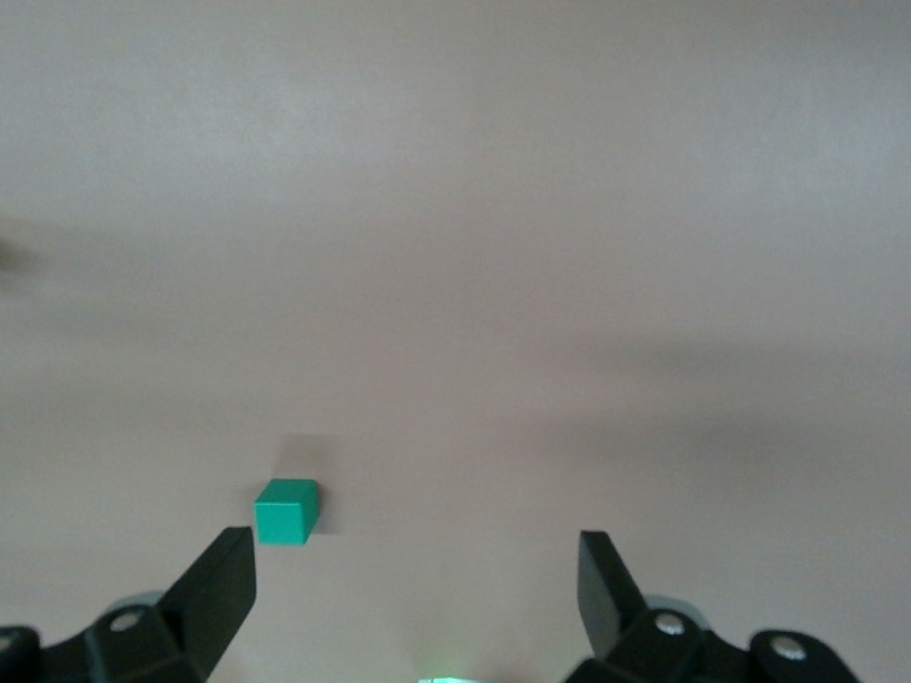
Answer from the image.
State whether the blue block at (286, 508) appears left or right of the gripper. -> left
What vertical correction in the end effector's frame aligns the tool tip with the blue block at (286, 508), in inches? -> down 5.8
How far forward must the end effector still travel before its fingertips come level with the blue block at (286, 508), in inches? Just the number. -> 14.6
